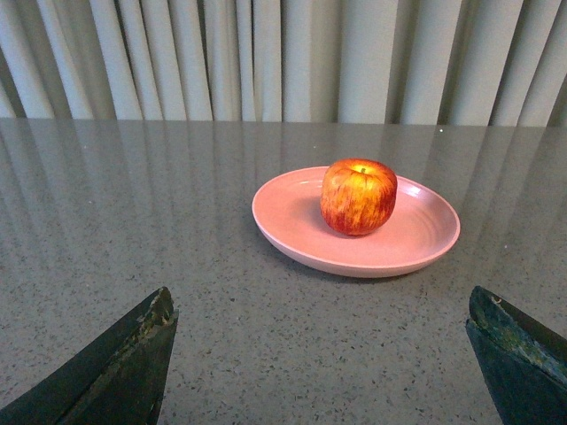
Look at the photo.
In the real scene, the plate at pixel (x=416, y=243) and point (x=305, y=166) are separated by 23 cm, point to point.
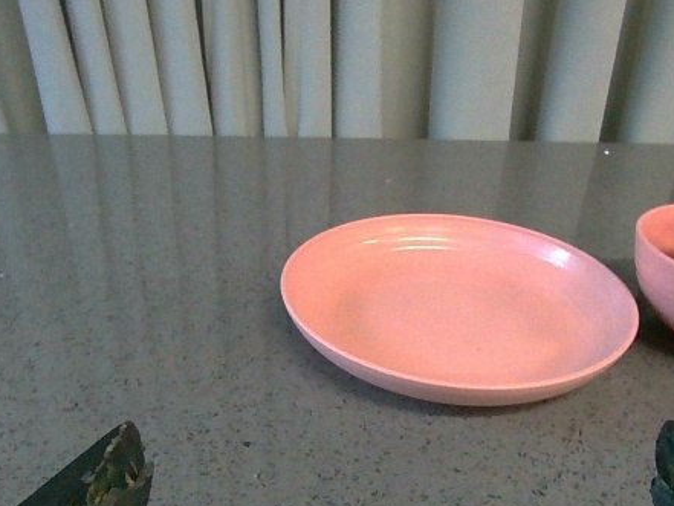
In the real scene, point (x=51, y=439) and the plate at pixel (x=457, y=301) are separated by 23 cm, point to point.
